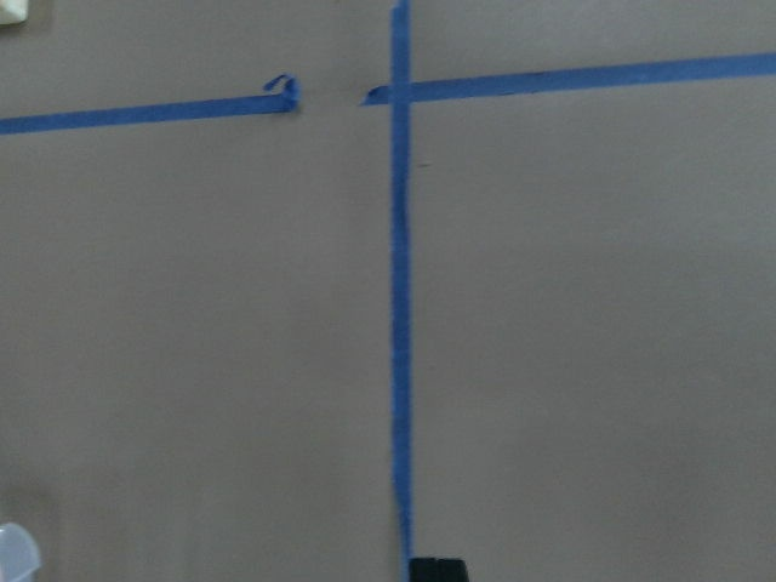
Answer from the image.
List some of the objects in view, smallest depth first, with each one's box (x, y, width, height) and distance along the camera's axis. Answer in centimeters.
blue tape: [363, 53, 413, 52], 25.0 cm
blue tape: [392, 0, 21, 582], 27.5 cm
blue tape: [0, 75, 301, 60], 29.5 cm
white plastic object: [0, 524, 41, 58], 30.9 cm

